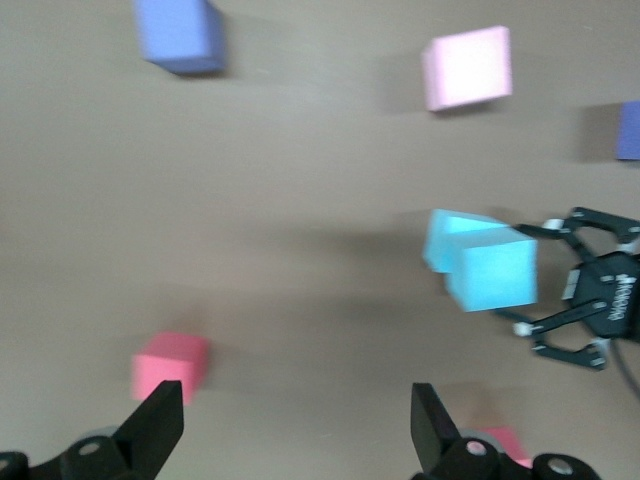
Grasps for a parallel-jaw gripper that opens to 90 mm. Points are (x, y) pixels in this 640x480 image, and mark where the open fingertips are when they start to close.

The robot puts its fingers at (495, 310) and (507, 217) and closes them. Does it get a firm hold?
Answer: Yes

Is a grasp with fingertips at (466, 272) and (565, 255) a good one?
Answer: No

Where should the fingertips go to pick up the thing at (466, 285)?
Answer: [[450, 299], [515, 222]]

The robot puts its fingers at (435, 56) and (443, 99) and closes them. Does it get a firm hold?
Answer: No

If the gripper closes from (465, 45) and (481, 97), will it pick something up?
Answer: No

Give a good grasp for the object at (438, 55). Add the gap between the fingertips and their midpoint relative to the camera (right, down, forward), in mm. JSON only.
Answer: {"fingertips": [[456, 27], [467, 117]], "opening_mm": 86, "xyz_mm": [138, -170, 383]}

